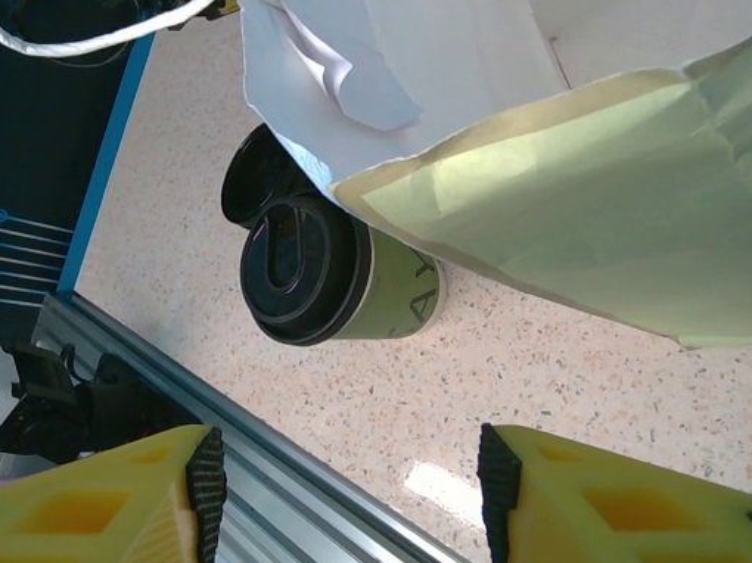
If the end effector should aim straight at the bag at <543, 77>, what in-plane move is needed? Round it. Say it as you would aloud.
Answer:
right by eleven centimetres, up by one centimetre
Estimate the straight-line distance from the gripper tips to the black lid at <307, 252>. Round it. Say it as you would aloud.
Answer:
twenty-one centimetres
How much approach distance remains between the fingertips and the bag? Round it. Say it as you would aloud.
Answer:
twenty-five centimetres
